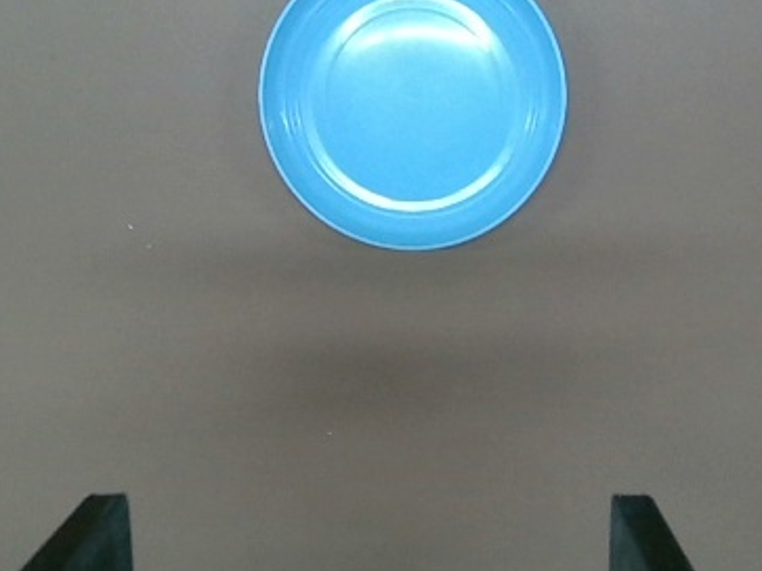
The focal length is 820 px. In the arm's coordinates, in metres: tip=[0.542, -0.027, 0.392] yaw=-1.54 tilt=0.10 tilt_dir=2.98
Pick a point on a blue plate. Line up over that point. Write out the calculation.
Blue plate: at (410, 78)
Where the gripper would land: (420, 188)
Error right in the image ≈ -0.005 m
Error up in the image ≈ 0.073 m
Image right, in the arm's axes = (cos(yaw), sin(yaw)) = (cos(-1.54), sin(-1.54)) = (0.031, -1.000)
Image up, in the arm's axes = (-sin(yaw), cos(yaw)) = (1.000, 0.031)
Move = error right * image right + error up * image up = -0.005 * (0.031, -1.000) + 0.073 * (1.000, 0.031) = (0.073, 0.007) m
New position = tip + move = (0.542, -0.027) + (0.073, 0.007) = (0.615, -0.020) m
Length of the move = sqrt(0.073^2 + 0.007^2) = 0.073 m
Lined up before the move (within 0.02 m)? 0.073 >= 0.02, so no
